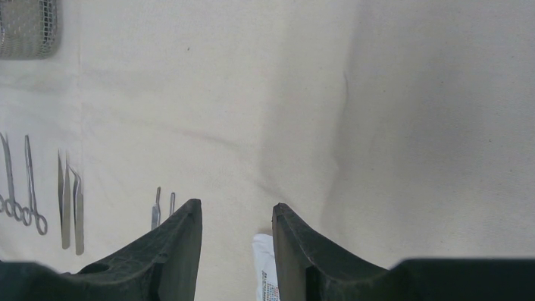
Would the gripper have to move left or right to meet the scissors near x=30, y=211?
A) left
B) right
A) left
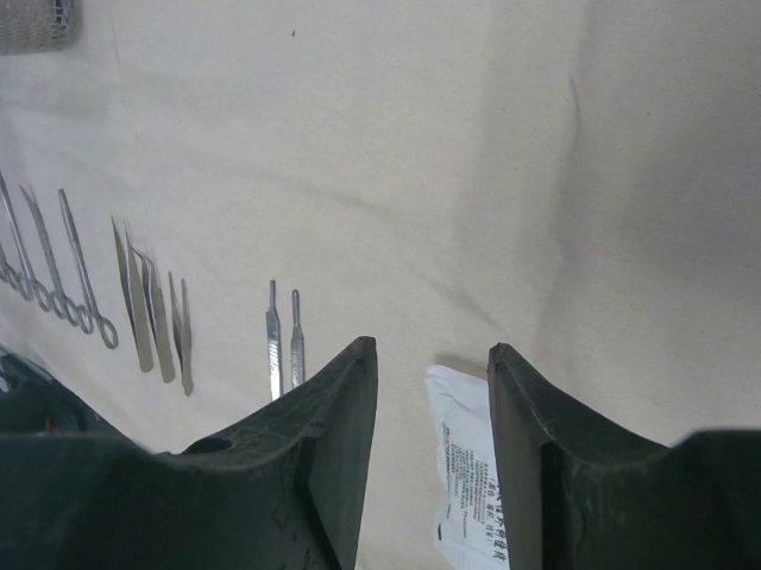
Would the gripper have to move left or right to meet the scissors near x=92, y=317?
A) right
B) left
B) left
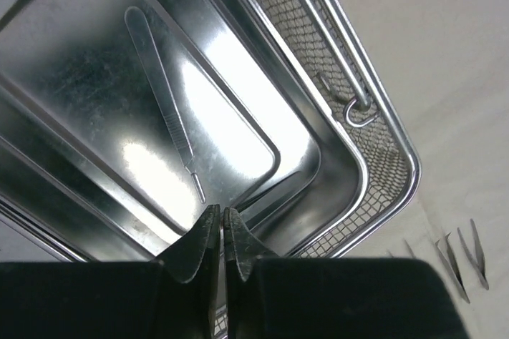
Would the gripper have to move left or right to meet the tweezers near x=477, y=262?
A) right
B) left
A) right
